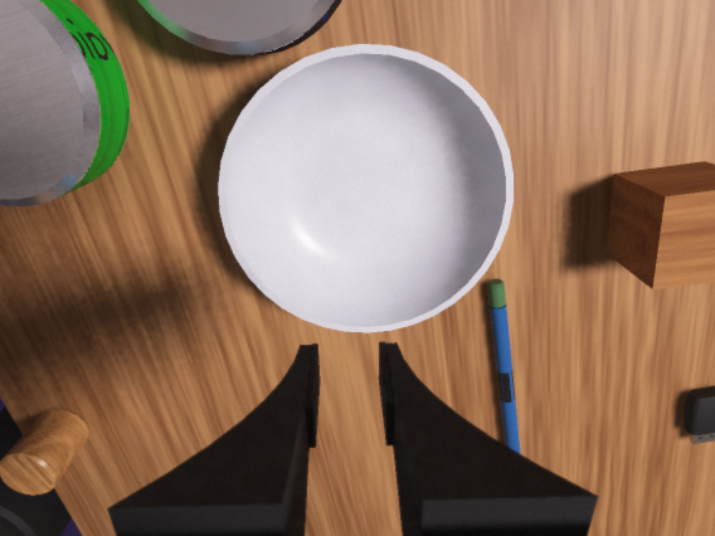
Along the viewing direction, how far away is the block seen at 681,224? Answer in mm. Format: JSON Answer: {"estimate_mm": 186}
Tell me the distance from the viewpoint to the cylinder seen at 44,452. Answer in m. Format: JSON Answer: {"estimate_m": 0.245}
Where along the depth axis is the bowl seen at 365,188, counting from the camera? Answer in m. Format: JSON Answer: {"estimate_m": 0.216}
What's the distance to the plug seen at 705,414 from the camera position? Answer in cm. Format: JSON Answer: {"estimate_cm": 26.1}
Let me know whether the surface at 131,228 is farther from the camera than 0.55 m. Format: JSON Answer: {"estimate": false}
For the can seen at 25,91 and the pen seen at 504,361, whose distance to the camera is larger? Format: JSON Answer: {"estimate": "pen"}
